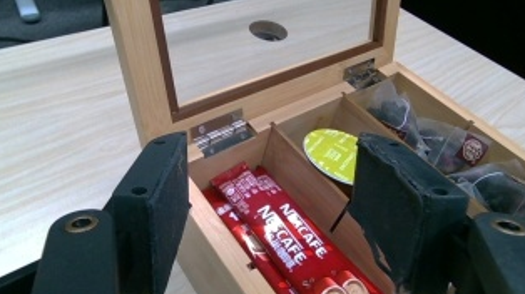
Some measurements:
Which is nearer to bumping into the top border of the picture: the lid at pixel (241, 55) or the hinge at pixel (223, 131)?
the lid

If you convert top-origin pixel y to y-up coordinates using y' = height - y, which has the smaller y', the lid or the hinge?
the hinge

